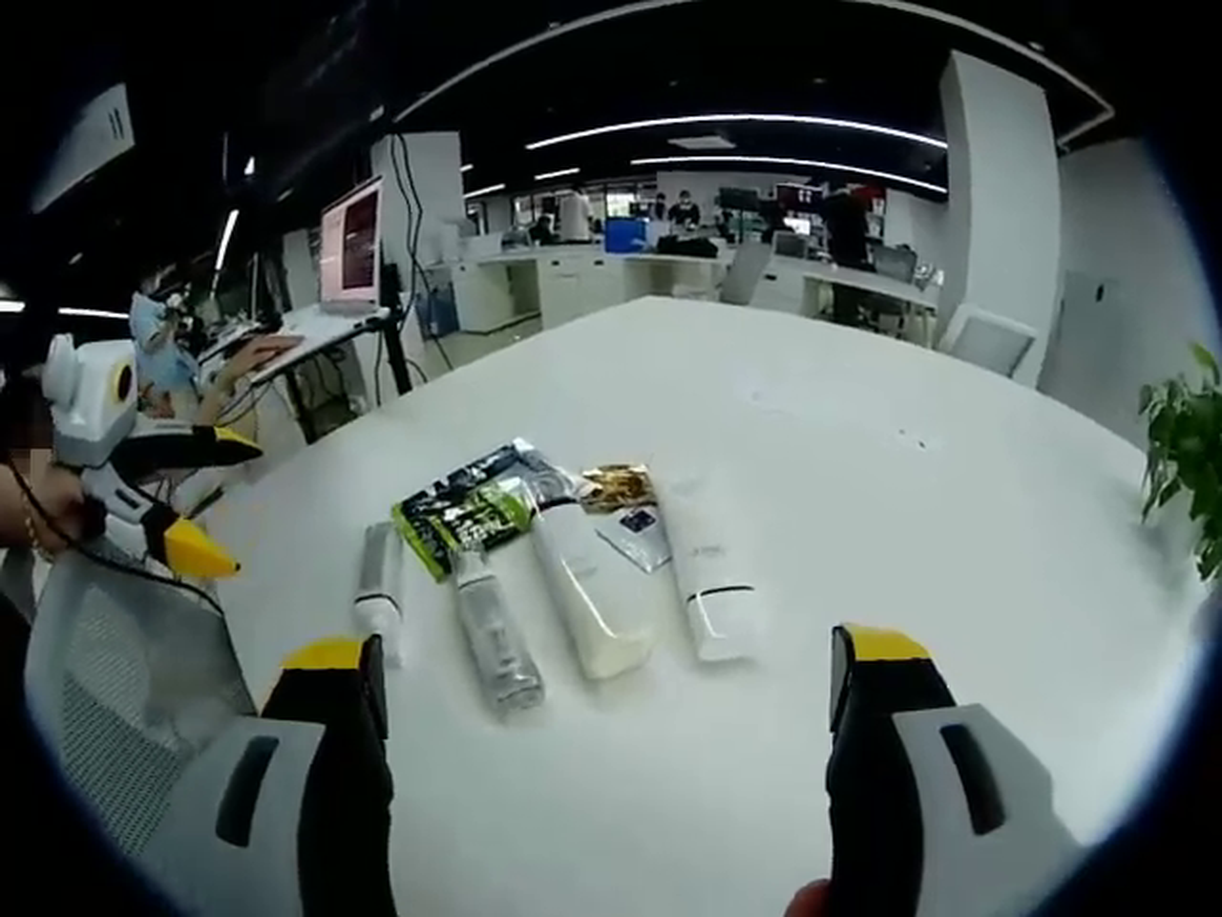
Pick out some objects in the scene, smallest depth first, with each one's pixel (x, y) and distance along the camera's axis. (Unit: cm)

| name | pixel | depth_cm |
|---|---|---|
| clear plastic bottle | [508, 677] | 18.3 |
| white plastic bottle | [611, 635] | 19.3 |
| white plastic bottle | [718, 598] | 21.8 |
| white plastic bottle | [377, 610] | 21.8 |
| gray mesh chair | [751, 260] | 184.7 |
| blue box | [623, 235] | 257.3 |
| gray mesh chair | [892, 262] | 262.1 |

